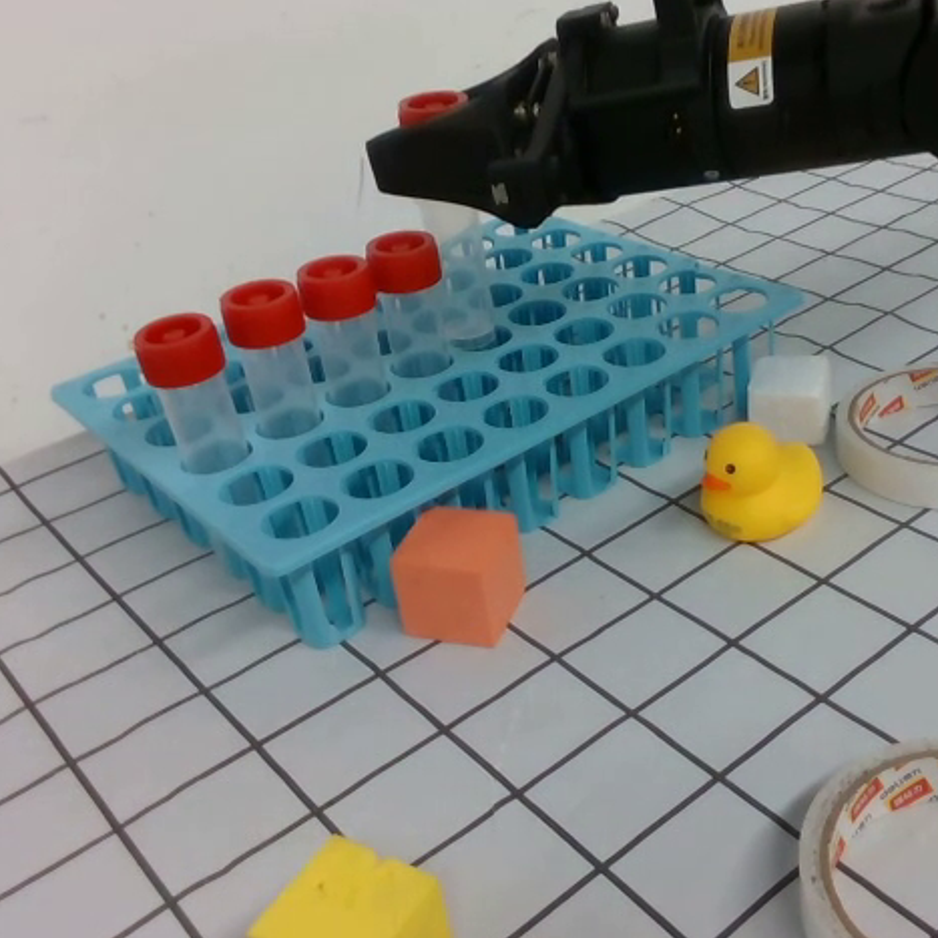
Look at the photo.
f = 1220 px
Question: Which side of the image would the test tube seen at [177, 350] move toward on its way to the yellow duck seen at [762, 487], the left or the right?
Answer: right

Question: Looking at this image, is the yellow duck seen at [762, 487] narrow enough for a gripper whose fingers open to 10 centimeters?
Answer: yes

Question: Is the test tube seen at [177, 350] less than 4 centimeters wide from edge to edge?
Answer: yes

